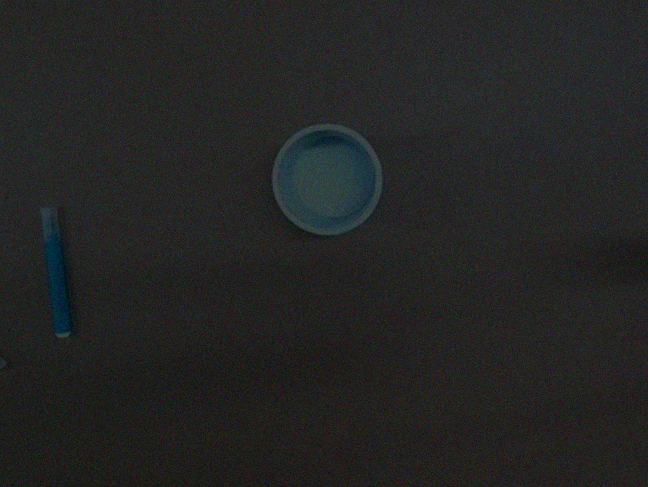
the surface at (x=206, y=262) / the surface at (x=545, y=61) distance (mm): 379
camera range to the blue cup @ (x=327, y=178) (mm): 596
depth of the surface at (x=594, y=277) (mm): 585
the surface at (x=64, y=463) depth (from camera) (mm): 680
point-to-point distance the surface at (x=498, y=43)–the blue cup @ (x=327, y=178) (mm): 202
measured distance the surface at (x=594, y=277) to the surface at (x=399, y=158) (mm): 225
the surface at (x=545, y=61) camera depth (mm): 566
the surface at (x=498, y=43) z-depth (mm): 569
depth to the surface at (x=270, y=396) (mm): 642
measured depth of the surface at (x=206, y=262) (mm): 631
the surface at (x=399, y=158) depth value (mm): 594
